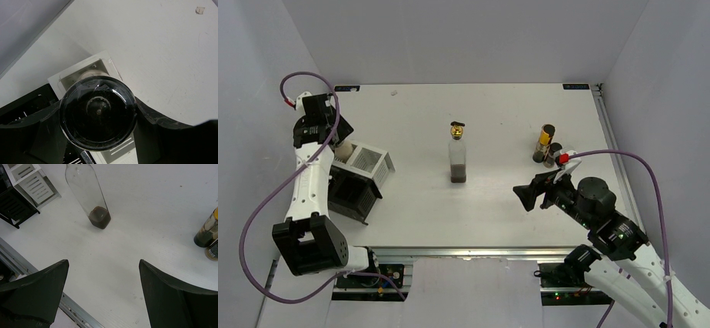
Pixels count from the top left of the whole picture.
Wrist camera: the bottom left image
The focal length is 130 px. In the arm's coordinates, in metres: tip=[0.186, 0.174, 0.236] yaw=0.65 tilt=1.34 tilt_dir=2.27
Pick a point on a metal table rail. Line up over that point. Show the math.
Metal table rail: pixel (71, 307)
Where the gripper would land: (126, 291)
Offset right in the image ~ -0.152 m
Offset up in the image ~ -0.039 m
Image right, in the arm's axes = (cos(yaw), sin(yaw)) = (cos(0.65), sin(0.65)) = (0.796, 0.605)
Image up, in the arm's axes = (-sin(yaw), cos(yaw)) = (-0.605, 0.796)
Move = offset right * image right + offset up * image up = -0.152 * (0.796, 0.605) + (-0.039) * (-0.605, 0.796) = (-0.097, -0.123) m
New position = tip + move = (0.186, 0.174) + (-0.097, -0.123) = (0.089, 0.051) m
Distance to move = sqrt((-0.097)**2 + (-0.123)**2) = 0.157 m
Lined up already (within 0.02 m)? 0.157 >= 0.02, so no
